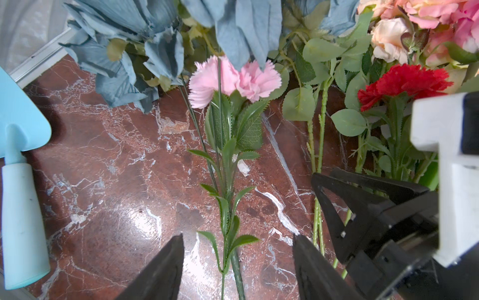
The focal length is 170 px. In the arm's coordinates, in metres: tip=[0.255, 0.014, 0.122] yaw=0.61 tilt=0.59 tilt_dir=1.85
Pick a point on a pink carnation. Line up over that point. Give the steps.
Pink carnation: at (233, 80)
Spot straight below the gripper: (219, 201)
Gap right in the picture ≈ 0.003 m
Gap up in the picture ≈ 0.102 m
Picture right, in the arm's axes = (cos(yaw), sin(yaw)) = (cos(0.61), sin(0.61)) = (0.820, 0.573)
Picture up, in the arm's axes = (-sin(yaw), cos(yaw)) = (-0.573, 0.820)
Move = gap right · picture right + gap up · picture up = 0.003 · (0.820, 0.573) + 0.102 · (-0.573, 0.820) = (-0.056, 0.085) m
New position = tip + move = (0.255, 0.014) + (-0.056, 0.085) = (0.199, 0.099) m
Distance to move = √((-0.056)² + 0.085²) = 0.102 m
Lined up to begin with (within 0.02 m)? 0.102 ≥ 0.02, so no
